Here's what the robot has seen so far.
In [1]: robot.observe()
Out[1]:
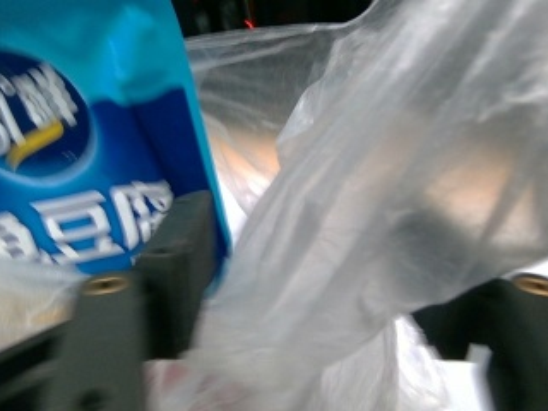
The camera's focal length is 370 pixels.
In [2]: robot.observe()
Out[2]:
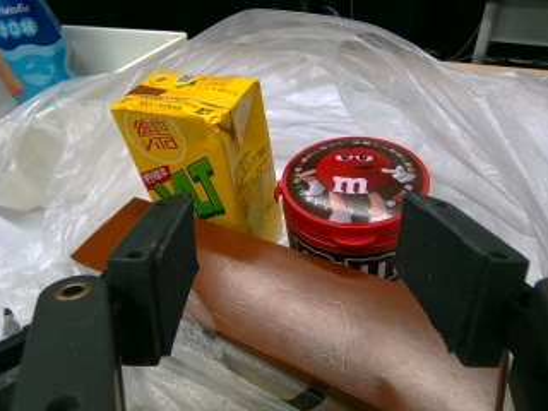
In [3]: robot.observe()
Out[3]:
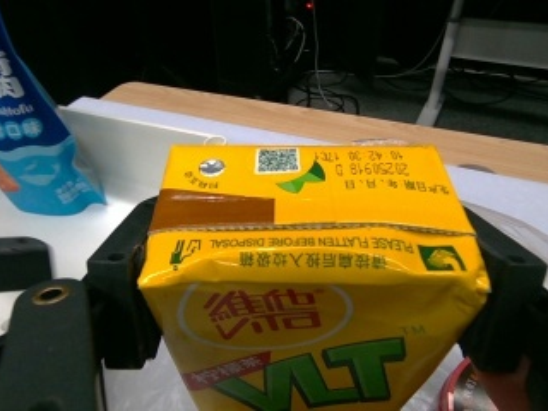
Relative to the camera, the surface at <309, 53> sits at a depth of 75 inches.
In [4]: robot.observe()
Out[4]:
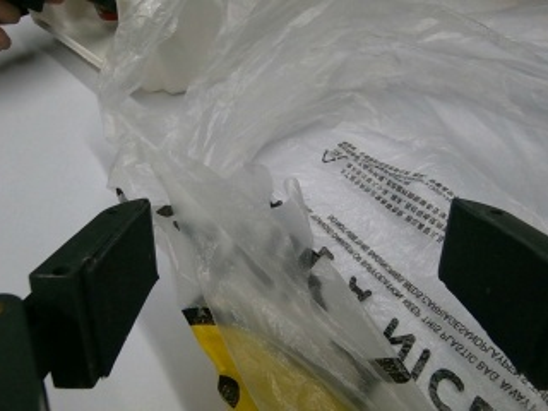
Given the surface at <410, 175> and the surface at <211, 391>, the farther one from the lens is the surface at <410, 175>.
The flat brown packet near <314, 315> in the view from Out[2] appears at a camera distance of 5 inches.
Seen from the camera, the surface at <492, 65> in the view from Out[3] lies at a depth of 70 inches.
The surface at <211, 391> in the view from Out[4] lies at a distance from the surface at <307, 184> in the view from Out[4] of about 5 inches.
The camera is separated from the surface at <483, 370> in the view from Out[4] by 6 inches.
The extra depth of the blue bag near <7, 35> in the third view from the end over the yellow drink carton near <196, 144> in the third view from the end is 8 inches.
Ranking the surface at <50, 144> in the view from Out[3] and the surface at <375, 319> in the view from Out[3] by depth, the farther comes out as the surface at <50, 144> in the view from Out[3].
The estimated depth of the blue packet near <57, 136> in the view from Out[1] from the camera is 7 inches.
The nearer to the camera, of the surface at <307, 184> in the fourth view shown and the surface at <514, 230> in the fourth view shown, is the surface at <514, 230> in the fourth view shown.
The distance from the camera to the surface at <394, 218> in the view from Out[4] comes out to 8 inches.
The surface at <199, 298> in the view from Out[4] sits 5 inches from the camera.
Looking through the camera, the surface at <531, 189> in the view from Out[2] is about 6 inches away.
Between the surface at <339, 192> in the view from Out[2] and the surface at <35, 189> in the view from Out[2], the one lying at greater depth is the surface at <35, 189> in the view from Out[2].
